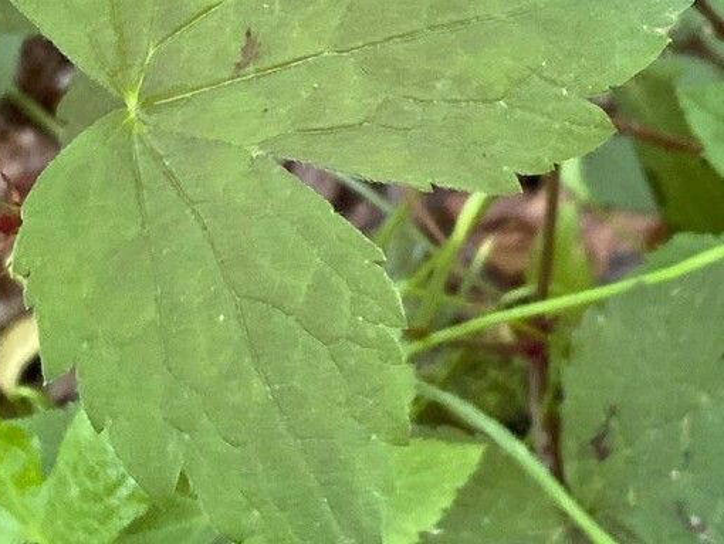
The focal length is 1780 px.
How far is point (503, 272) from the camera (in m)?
0.41
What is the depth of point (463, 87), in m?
0.22
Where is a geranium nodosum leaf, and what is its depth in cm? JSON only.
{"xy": [425, 34], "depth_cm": 21.9}
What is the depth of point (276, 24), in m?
0.22
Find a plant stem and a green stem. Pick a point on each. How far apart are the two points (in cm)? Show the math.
Plant stem: at (543, 355), depth ≈ 31.2 cm
Green stem: at (447, 257), depth ≈ 30.1 cm
Difference across the image ≈ 2.5 cm
Depth difference = 31.2 − 30.1 = 1.1 cm
Straight-line distance = √(difference across the image² + depth difference²) = √(2.5² + 1.1²) = 2.7 cm
